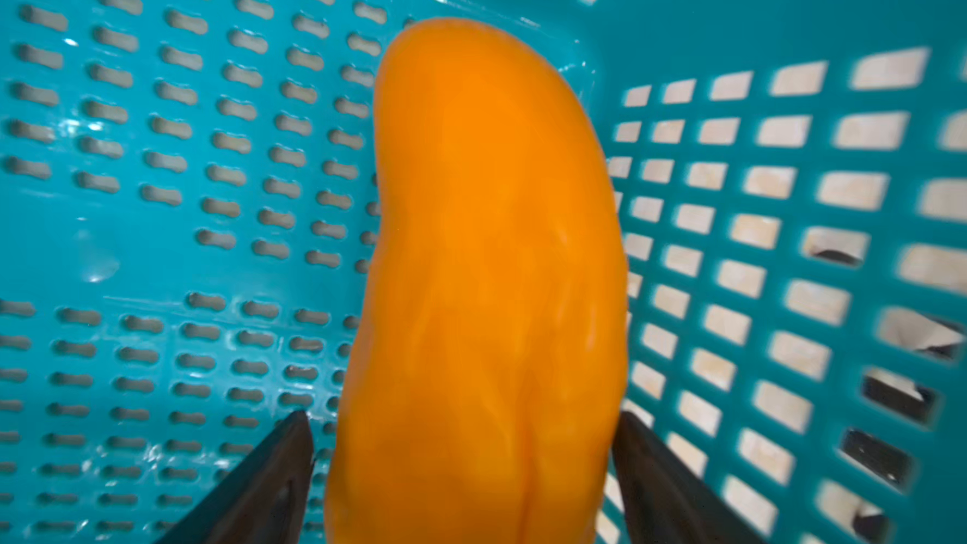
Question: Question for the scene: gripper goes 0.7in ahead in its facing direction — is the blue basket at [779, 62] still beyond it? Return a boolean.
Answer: True

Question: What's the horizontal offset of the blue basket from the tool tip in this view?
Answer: Right: 2.9in

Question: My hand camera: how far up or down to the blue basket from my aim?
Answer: Up: 3.2in

